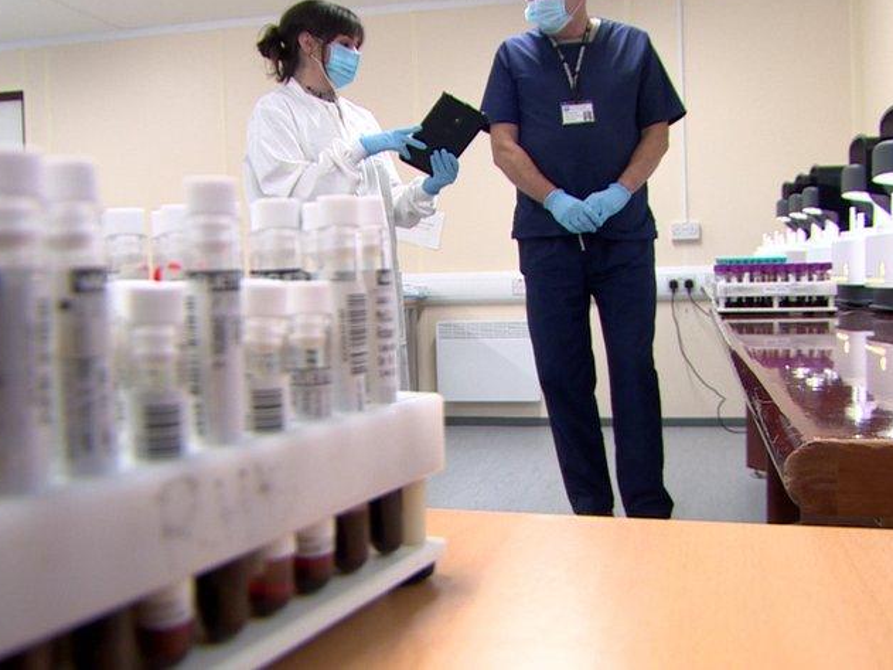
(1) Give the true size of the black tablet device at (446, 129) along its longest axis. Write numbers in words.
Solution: twenty-four centimetres
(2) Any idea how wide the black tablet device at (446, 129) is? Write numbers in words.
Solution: fifteen centimetres
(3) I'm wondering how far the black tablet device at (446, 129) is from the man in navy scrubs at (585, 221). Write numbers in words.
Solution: fifty-eight centimetres
